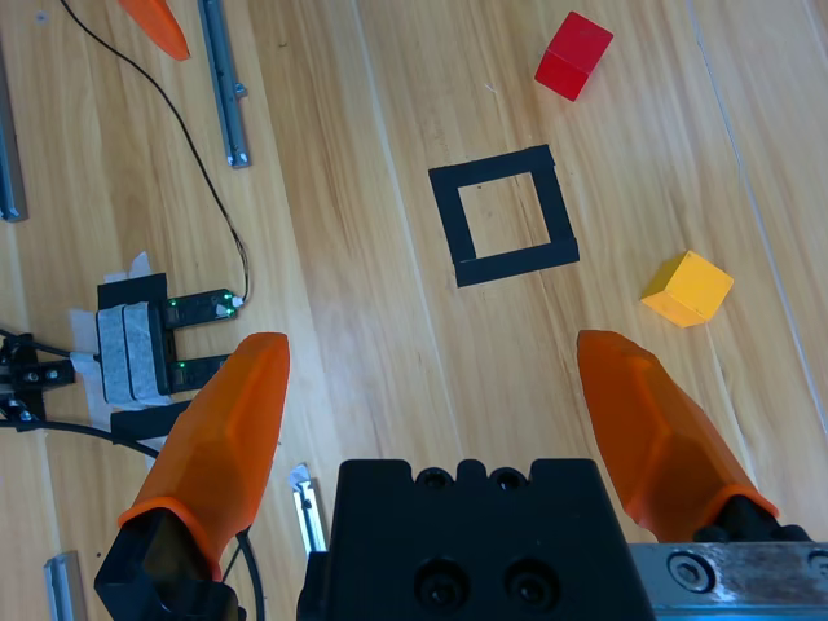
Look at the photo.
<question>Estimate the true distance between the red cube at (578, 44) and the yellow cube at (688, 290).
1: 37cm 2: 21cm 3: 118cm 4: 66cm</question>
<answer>2</answer>
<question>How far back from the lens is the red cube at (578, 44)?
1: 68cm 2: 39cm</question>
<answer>2</answer>
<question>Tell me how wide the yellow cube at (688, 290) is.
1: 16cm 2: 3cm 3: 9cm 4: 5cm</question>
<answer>4</answer>
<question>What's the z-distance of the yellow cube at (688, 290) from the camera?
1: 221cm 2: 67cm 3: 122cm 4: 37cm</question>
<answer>4</answer>
